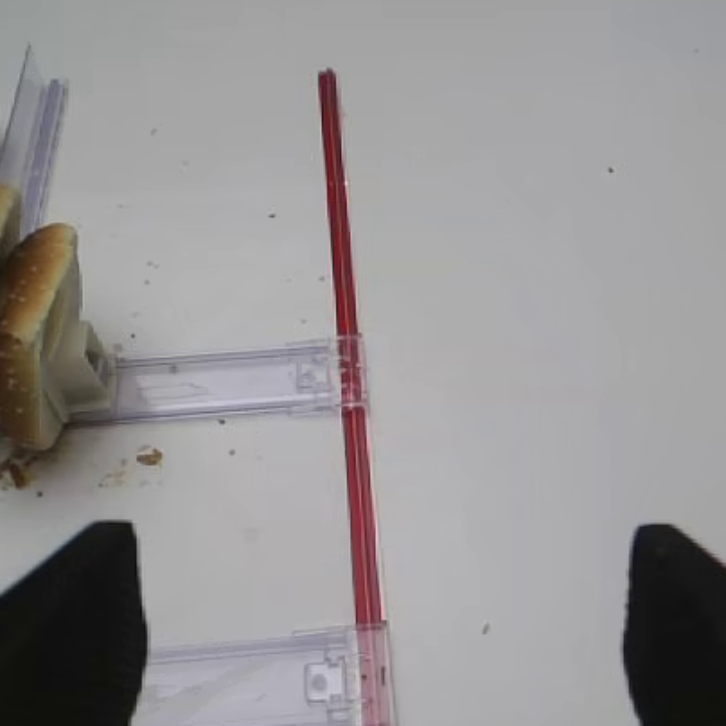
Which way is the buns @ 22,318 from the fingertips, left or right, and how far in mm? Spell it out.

left by one hundred thirty-two millimetres

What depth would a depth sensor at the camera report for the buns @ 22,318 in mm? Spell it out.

three hundred twenty-three millimetres

